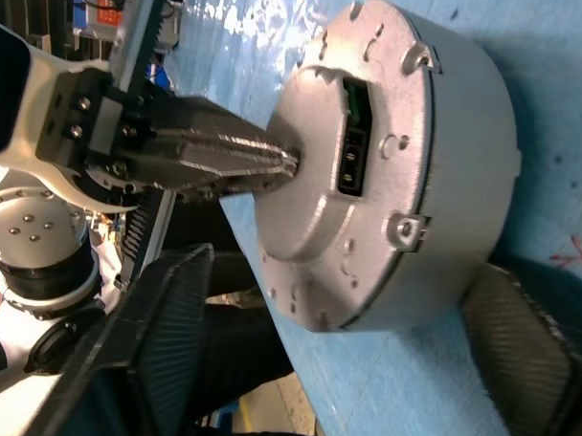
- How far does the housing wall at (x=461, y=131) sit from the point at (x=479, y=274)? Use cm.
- 3.2 cm
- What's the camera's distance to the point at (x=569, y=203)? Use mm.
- 82 mm
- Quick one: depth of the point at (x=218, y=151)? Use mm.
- 104 mm
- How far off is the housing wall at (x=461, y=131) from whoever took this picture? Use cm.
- 7.6 cm
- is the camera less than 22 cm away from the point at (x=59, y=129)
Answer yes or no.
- Yes
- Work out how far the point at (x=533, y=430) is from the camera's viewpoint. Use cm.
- 6.6 cm
